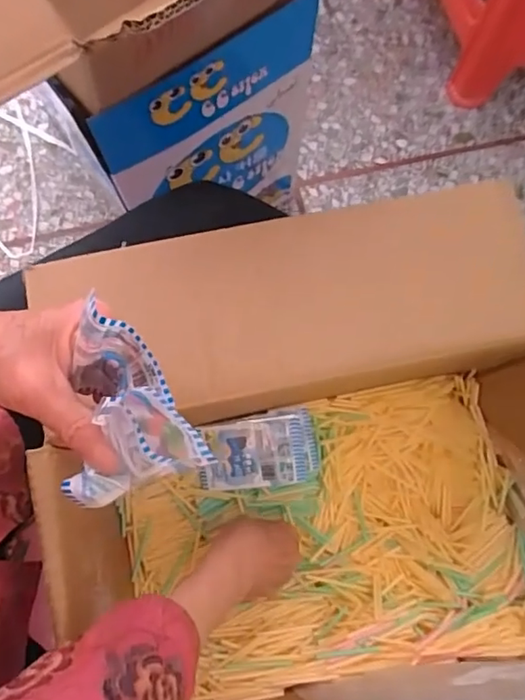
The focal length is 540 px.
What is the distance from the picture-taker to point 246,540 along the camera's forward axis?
45.9 cm

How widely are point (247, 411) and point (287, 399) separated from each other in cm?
4.4

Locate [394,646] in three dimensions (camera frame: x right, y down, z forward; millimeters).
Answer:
(121, 271, 496)

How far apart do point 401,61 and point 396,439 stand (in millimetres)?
912

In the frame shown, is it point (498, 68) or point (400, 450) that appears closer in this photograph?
point (400, 450)

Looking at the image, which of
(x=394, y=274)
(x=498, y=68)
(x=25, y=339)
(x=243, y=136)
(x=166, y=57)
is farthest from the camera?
(x=498, y=68)

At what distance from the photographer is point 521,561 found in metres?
0.51

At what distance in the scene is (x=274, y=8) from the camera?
1.935ft

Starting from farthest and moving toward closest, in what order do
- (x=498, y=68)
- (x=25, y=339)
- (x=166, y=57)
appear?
(x=498, y=68) → (x=166, y=57) → (x=25, y=339)

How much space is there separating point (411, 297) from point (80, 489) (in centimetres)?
26.6

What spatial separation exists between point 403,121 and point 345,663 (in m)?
1.01

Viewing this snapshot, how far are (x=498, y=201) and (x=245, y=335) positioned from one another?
0.21 m

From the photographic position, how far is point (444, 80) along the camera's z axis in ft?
3.69

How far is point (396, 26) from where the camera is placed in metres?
1.19

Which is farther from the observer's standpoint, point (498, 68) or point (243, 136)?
point (498, 68)

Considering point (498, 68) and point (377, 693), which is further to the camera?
point (498, 68)

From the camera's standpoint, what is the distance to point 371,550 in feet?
1.85

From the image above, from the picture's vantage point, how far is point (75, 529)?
41.1 cm

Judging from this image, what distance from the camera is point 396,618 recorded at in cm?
50.7

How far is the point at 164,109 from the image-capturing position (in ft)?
2.00

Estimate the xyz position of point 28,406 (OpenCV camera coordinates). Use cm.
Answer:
(-11.4, 2.8, 26.5)

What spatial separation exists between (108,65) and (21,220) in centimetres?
67.2

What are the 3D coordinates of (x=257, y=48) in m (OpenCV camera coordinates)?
(-0.006, -0.343, 0.621)
